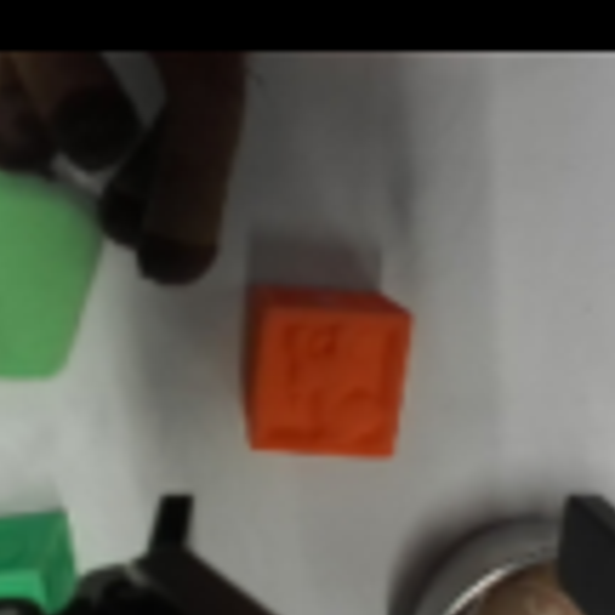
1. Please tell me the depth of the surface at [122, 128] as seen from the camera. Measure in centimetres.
22.5 cm
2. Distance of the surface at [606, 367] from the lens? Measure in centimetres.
31.8 cm
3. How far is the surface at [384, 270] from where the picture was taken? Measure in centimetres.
29.8 cm
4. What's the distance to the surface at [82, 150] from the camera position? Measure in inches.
8.7 in
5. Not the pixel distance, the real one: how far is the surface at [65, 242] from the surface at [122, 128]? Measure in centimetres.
5.6 cm
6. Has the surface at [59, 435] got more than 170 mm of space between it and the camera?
yes
